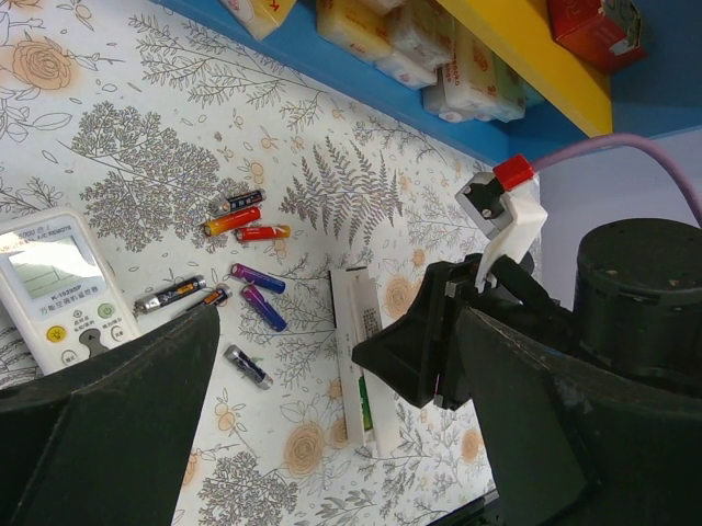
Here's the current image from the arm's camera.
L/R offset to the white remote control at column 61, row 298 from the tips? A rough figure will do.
Left 14 centimetres.

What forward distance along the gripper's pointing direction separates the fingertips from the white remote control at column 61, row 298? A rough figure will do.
About 4 centimetres.

